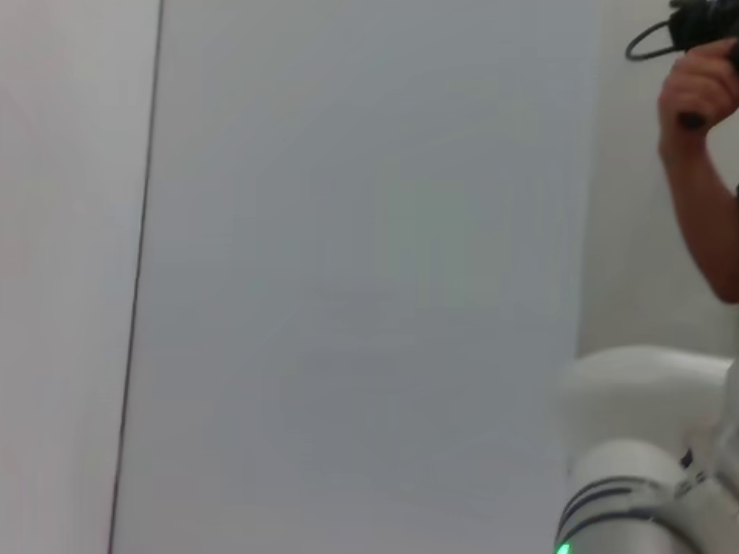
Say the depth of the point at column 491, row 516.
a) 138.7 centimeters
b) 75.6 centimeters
b
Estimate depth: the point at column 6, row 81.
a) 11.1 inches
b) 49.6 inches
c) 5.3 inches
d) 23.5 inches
d
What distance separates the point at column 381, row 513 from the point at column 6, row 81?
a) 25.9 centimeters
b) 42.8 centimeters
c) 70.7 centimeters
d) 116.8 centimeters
b
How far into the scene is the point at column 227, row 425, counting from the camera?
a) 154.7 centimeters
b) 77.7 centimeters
b
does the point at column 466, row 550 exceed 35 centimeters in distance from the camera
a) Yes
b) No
a
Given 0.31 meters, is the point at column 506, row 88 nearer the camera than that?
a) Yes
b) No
b
